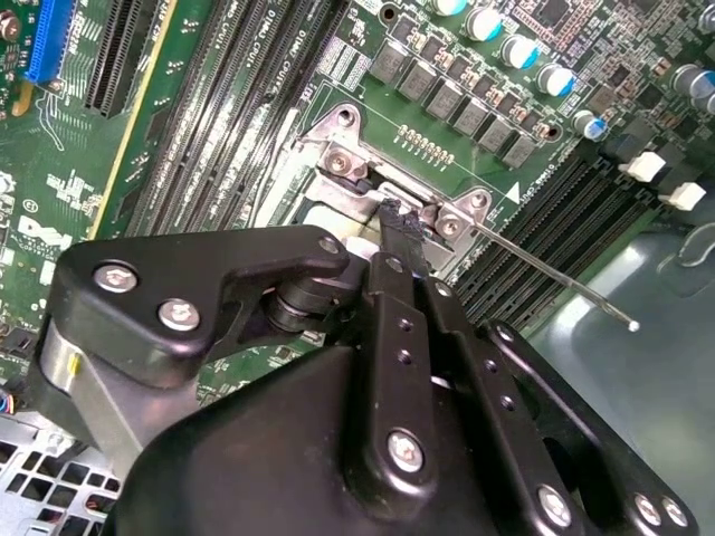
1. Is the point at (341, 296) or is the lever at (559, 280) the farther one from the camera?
the lever at (559, 280)
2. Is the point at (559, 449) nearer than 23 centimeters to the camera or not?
yes
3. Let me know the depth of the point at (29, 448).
about 24.8 centimeters
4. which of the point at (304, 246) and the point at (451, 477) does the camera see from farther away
the point at (304, 246)
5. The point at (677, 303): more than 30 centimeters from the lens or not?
no
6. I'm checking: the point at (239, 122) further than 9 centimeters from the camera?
yes
